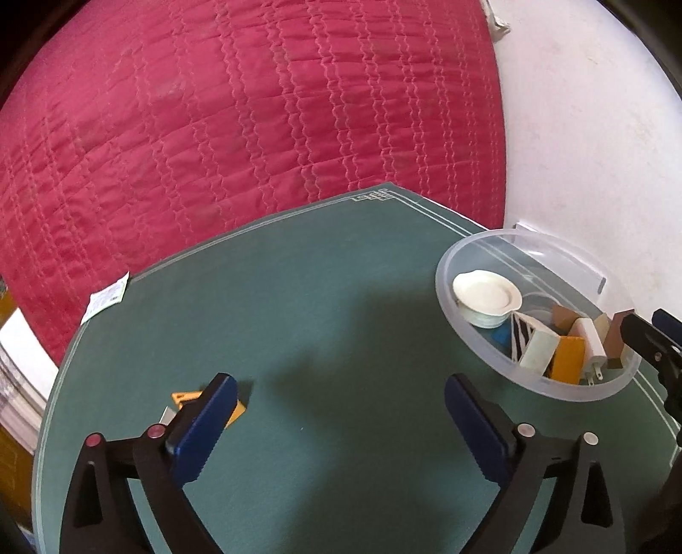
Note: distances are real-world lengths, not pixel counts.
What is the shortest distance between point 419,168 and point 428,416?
2.066 ft

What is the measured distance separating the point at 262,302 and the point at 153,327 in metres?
0.17

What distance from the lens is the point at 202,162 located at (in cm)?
43.7

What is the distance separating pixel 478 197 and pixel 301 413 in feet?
2.69

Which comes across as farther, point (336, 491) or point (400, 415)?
point (400, 415)

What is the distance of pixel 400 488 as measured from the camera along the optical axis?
127mm

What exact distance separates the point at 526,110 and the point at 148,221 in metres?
1.09

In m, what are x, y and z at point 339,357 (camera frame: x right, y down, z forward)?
(-0.002, 0.048, 0.216)

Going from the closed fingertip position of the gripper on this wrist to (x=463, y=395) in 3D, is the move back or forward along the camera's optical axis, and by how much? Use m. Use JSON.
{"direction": "back", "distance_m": 0.043}

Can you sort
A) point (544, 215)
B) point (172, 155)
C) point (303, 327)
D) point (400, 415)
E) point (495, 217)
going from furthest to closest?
point (495, 217) → point (544, 215) → point (172, 155) → point (303, 327) → point (400, 415)

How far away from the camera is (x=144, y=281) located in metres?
0.42

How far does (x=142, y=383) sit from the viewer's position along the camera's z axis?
22.0 cm

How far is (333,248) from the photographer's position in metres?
0.36

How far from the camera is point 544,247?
252mm

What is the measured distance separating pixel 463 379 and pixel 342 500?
4.24 inches

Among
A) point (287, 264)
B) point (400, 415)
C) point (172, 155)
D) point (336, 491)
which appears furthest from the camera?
point (172, 155)

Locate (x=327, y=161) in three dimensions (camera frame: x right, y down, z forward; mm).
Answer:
(-34, -311, 534)

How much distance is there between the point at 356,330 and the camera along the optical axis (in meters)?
0.24

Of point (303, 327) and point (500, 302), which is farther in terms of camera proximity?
point (303, 327)

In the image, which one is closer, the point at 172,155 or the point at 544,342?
the point at 544,342

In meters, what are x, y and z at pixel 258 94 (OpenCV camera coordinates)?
(-0.173, -0.420, 0.396)

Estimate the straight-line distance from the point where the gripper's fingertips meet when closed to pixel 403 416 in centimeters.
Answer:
7.1

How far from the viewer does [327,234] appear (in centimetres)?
40.0

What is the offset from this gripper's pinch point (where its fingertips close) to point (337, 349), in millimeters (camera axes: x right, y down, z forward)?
(-5, 8, 93)

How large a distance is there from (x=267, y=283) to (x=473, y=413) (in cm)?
29.0

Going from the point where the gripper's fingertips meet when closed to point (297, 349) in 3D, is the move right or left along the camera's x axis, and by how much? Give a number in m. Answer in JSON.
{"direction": "left", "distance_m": 0.040}

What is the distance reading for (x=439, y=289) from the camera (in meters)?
0.21
